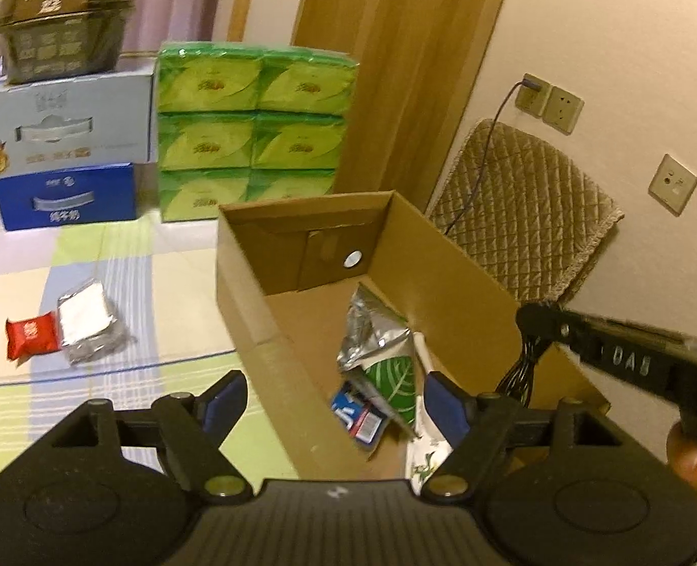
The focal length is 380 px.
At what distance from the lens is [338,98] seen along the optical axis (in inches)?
18.88

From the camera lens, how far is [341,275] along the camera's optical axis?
0.49 meters

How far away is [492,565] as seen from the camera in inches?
1.59

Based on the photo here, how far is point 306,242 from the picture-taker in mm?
413

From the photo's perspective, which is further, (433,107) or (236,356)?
(433,107)

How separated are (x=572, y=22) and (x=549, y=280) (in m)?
0.58

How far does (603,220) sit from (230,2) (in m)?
1.13

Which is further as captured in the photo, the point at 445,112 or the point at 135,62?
the point at 445,112

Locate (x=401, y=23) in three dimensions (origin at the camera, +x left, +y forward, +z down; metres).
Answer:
(-0.115, 0.649, -0.540)

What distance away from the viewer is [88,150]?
0.39 meters

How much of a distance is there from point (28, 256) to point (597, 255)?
0.98m

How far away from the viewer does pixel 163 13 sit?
3.153 ft

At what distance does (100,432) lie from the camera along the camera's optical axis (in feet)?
0.23

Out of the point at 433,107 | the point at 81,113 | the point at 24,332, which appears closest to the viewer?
the point at 24,332

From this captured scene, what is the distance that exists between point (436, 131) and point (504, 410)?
36.87 inches

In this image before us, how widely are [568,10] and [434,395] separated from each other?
0.90 metres

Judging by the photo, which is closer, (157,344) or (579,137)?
(157,344)

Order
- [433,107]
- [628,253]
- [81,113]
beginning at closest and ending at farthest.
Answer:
[81,113] → [628,253] → [433,107]

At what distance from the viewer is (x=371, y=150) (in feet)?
2.79

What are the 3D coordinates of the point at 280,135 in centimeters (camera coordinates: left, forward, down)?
(9.1, 48.1, -20.0)

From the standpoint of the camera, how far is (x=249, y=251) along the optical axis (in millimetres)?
381

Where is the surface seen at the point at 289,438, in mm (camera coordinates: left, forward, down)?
(46, 280, 123)

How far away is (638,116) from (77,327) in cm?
93.3
